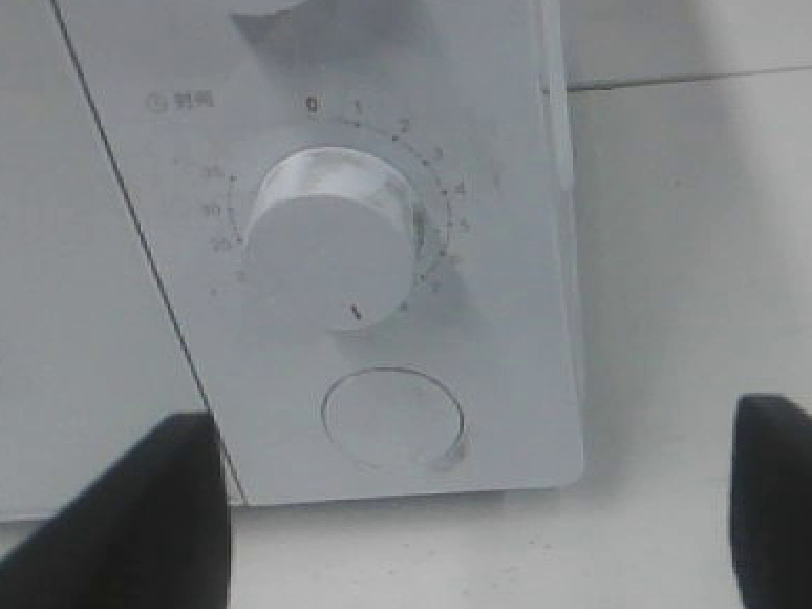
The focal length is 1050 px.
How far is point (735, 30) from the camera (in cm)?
51.2
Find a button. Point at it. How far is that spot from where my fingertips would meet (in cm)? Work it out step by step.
Where the fingertips would meet: at (462, 475), depth ≈ 12.0 cm
Button: at (395, 423), depth ≈ 25.7 cm
Ahead = object depth - fingertip depth = 25.7 - 12.0 = 13.7 cm
Right of the fingertips ≈ -1.6 cm
Down from the fingertips ≈ 2.3 cm
Distance = √(ahead² + right² + down²) = √(13.7² + (-1.6)² + 2.3²) = 14.0 cm
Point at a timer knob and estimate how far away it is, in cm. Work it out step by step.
Location: (330, 236)
Edge pixels: (333, 148), (333, 330)
Size in pixels = 330 - 148 = 182 px
Physical size ≈ 3.9 cm
Depth = focal length · physical size / size in pixels = 1050 · 3.9 / 182 = 22.5 cm
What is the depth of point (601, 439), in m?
0.307
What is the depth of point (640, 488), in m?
0.291
